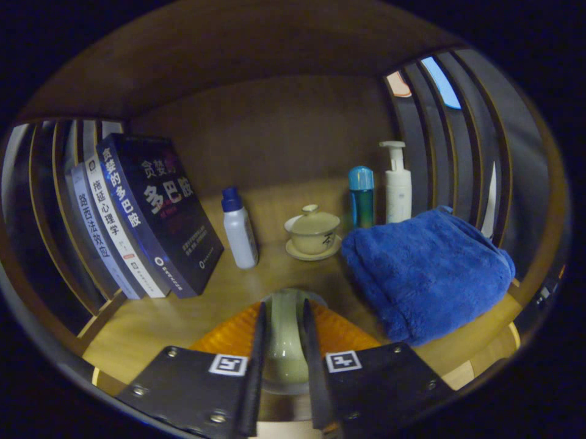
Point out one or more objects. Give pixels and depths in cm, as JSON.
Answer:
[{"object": "teal bottle", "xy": [361, 196], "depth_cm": 26.8}, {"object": "blue cap", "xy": [232, 200], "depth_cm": 26.3}, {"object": "wooden countertop", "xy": [163, 323], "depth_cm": 17.1}, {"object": "small pale green vase", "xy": [285, 347], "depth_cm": 10.0}, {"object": "saucer", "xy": [311, 257], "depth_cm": 27.0}, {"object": "folded blue towel", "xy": [426, 272], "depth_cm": 14.0}]

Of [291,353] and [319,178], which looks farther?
[319,178]

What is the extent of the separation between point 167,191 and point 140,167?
0.062 m

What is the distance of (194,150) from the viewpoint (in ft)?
1.006

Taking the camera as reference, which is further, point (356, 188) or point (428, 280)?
point (356, 188)

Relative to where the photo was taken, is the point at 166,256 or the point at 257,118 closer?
the point at 166,256

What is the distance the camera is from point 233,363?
5.7 cm

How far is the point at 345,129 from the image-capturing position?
1.047 ft

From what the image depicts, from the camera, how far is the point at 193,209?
0.303 meters

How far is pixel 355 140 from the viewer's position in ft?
1.073

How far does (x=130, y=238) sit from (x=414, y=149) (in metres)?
0.479

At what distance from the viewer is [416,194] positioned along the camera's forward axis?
32.8 cm

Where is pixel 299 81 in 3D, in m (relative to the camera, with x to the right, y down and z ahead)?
(0.016, -0.291, 0.281)

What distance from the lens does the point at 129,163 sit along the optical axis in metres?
0.171

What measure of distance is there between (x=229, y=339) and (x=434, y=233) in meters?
0.237

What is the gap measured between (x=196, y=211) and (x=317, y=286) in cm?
23.8

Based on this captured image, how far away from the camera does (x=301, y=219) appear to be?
0.921 ft

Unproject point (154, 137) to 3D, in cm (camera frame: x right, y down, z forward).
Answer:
(-21.9, -15.5, 23.6)
